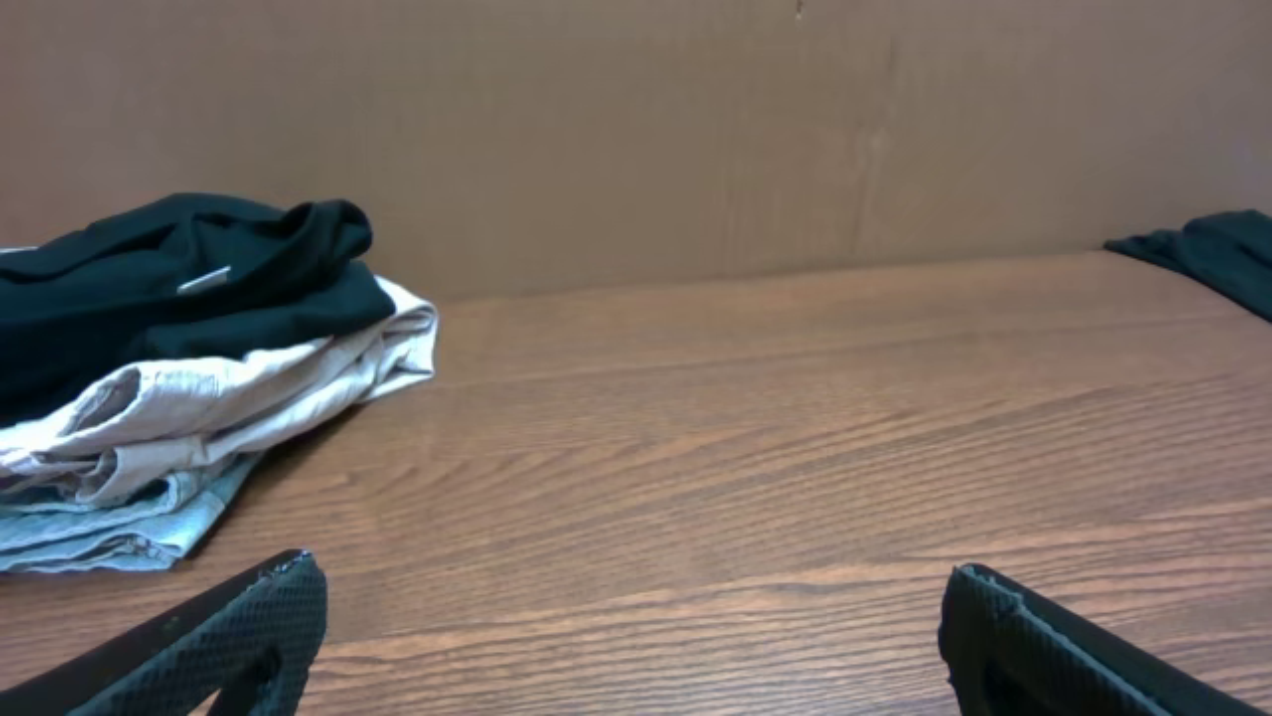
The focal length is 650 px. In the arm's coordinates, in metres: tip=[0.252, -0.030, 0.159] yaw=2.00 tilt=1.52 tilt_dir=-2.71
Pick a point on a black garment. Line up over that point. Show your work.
Black garment: pixel (94, 311)
Where the gripper would land: below the image
Offset right in the image ≈ -0.266 m
Offset up in the image ≈ 0.220 m
Image right, in the arm's axes = (cos(yaw), sin(yaw)) = (cos(2.00), sin(2.00)) = (-0.416, 0.909)
Image up, in the arm's axes = (-sin(yaw), cos(yaw)) = (-0.909, -0.416)
Move = offset right × image right + offset up × image up = -0.266 × (-0.416, 0.909) + 0.220 × (-0.909, -0.416) = (-0.089, -0.333) m
New position = tip + move = (0.252, -0.030) + (-0.089, -0.333) = (0.163, -0.363) m
Distance to move = √((-0.089)² + (-0.333)²) = 0.345 m
Already lined up (within 0.02 m)? 0.345 ≥ 0.02, so no
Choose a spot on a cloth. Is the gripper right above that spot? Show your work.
Cloth: pixel (169, 416)
Where the gripper would land: below the image
Offset right in the image ≈ -0.208 m
Offset up in the image ≈ 0.172 m
Image right, in the arm's axes = (cos(yaw), sin(yaw)) = (cos(2.00), sin(2.00)) = (-0.416, 0.909)
Image up, in the arm's axes = (-sin(yaw), cos(yaw)) = (-0.909, -0.416)
Move = offset right × image right + offset up × image up = -0.208 × (-0.416, 0.909) + 0.172 × (-0.909, -0.416) = (-0.070, -0.261) m
New position = tip + move = (0.252, -0.030) + (-0.070, -0.261) = (0.182, -0.291) m
Distance to move = √((-0.070)² + (-0.261)²) = 0.270 m
Lined up (within 0.02 m)? 0.270 ≥ 0.02, so no
